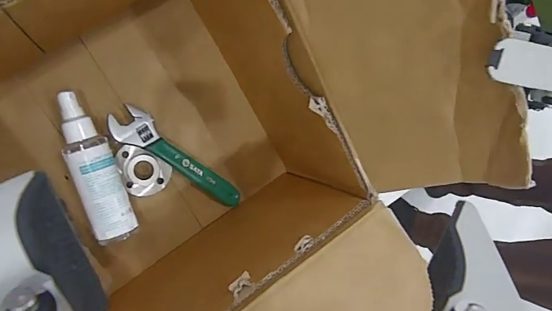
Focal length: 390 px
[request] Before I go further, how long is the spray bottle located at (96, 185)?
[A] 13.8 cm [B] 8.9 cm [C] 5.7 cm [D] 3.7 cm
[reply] A
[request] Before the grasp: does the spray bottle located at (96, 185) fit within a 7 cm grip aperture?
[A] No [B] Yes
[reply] B
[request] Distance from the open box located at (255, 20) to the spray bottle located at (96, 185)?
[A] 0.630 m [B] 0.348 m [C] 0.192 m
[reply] C
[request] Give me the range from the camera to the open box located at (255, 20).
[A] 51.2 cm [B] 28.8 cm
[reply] B
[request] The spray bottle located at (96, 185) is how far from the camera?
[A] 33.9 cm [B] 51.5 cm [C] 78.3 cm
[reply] A
